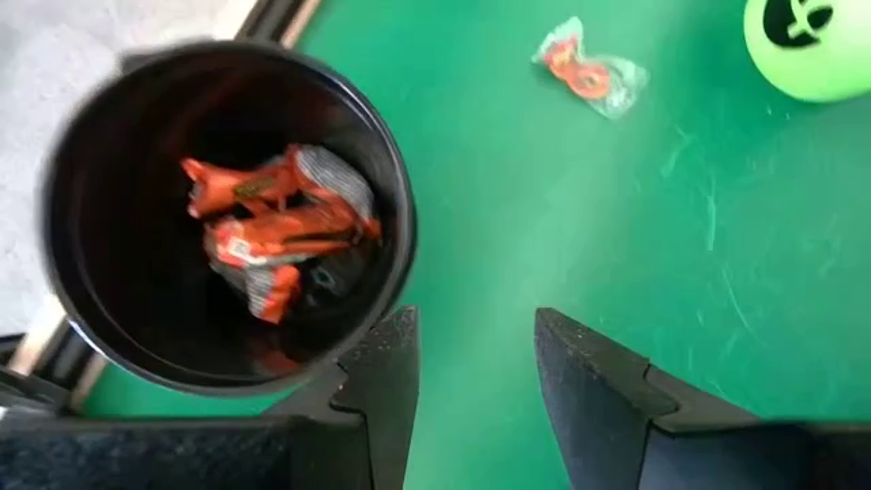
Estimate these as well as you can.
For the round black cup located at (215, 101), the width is 5.8 inches.
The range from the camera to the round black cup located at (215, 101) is 8.5 inches.
